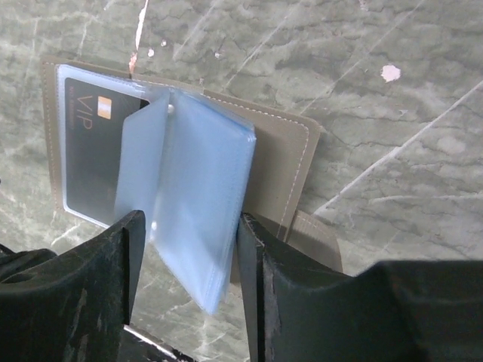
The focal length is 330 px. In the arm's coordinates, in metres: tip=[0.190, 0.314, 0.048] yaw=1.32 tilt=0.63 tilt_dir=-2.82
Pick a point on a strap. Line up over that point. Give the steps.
Strap: pixel (311, 237)
Spot straight below the gripper: (201, 208)
Error right in the picture ≈ 0.052 m
Error up in the picture ≈ -0.020 m
Picture right, in the arm's axes = (cos(yaw), sin(yaw)) = (cos(1.32), sin(1.32)) = (0.248, 0.969)
Picture up, in the arm's axes = (-sin(yaw), cos(yaw)) = (-0.969, 0.248)
Move = error right * picture right + error up * picture up = 0.052 * (0.248, 0.969) + (-0.020) * (-0.969, 0.248) = (0.032, 0.045) m
New position = tip + move = (0.190, 0.314) + (0.032, 0.045) = (0.222, 0.359) m
Distance to move = sqrt(0.032^2 + 0.045^2) = 0.055 m
Lined up before moving (within 0.02 m)? 0.055 >= 0.02, so no
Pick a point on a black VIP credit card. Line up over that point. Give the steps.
Black VIP credit card: pixel (99, 107)
Spot straight below the gripper: (201, 208)
Error right in the picture ≈ -0.062 m
Error up in the picture ≈ 0.045 m
Picture right, in the arm's axes = (cos(yaw), sin(yaw)) = (cos(1.32), sin(1.32)) = (0.248, 0.969)
Picture up, in the arm's axes = (-sin(yaw), cos(yaw)) = (-0.969, 0.248)
Move = error right * picture right + error up * picture up = -0.062 * (0.248, 0.969) + 0.045 * (-0.969, 0.248) = (-0.059, -0.049) m
New position = tip + move = (0.190, 0.314) + (-0.059, -0.049) = (0.131, 0.265) m
Distance to move = sqrt((-0.059)^2 + (-0.049)^2) = 0.077 m
Lined up before moving (within 0.02 m)? 0.077 >= 0.02, so no
